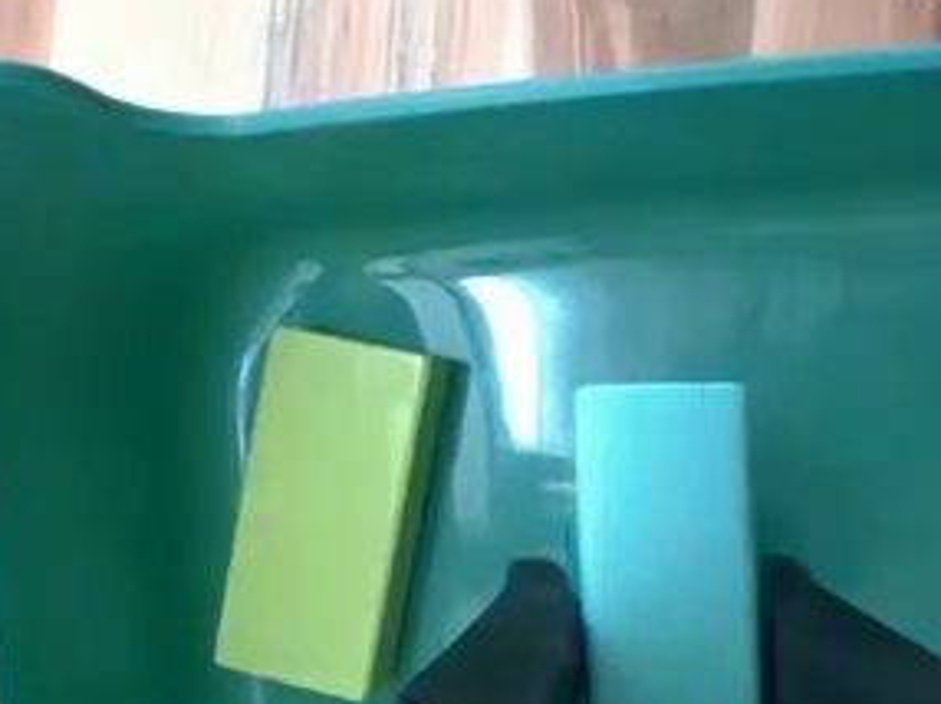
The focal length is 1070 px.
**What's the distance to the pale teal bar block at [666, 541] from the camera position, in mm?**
Approximately 93 mm

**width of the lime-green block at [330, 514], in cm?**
Approximately 3.1 cm

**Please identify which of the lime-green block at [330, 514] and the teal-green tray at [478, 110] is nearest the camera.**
The teal-green tray

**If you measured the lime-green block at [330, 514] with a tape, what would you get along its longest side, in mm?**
Approximately 60 mm

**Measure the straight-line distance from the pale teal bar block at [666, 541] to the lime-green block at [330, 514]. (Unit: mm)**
Approximately 97 mm

